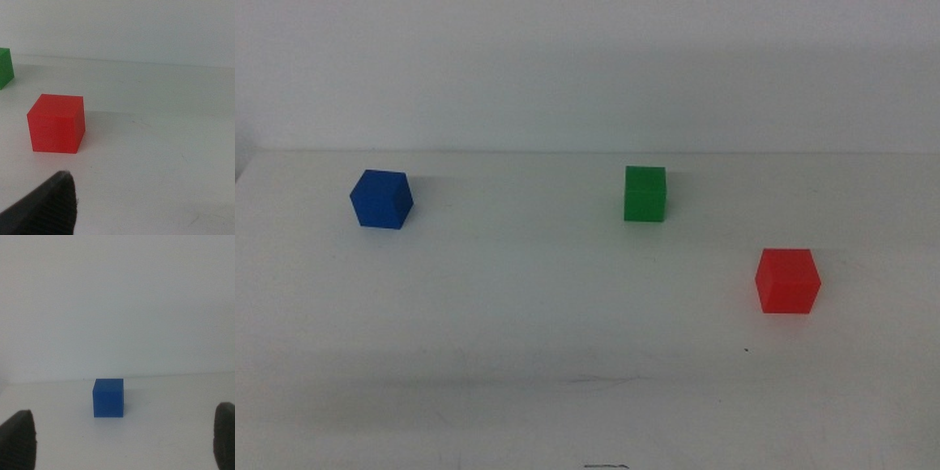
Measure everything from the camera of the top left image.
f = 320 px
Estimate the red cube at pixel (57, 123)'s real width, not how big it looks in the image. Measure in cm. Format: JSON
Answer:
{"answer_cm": 7.0}
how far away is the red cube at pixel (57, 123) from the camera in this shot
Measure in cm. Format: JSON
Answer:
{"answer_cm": 35.9}
